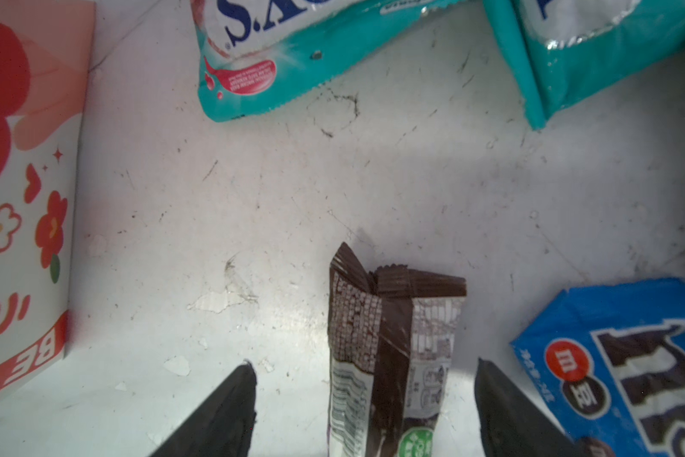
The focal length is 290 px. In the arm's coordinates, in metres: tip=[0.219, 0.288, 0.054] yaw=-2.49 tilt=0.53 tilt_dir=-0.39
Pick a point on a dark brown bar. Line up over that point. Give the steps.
Dark brown bar: at (395, 319)
Where the gripper would land: (368, 357)
Offset right in the image ≈ 0.010 m
Offset up in the image ≈ 0.013 m
Image right, in the arm's axes = (cos(yaw), sin(yaw)) = (cos(-2.49), sin(-2.49)) = (-0.795, -0.606)
Image up, in the arm's axes = (-sin(yaw), cos(yaw)) = (0.606, -0.795)
Move = offset right × image right + offset up × image up = 0.010 × (-0.795, -0.606) + 0.013 × (0.606, -0.795) = (0.000, -0.016) m
New position = tip + move = (0.219, 0.288) + (0.000, -0.016) = (0.219, 0.272) m
Length of the move = √(0.000² + (-0.016)²) = 0.016 m
Lined up to begin with (within 0.02 m)? 0.016 < 0.02, so yes
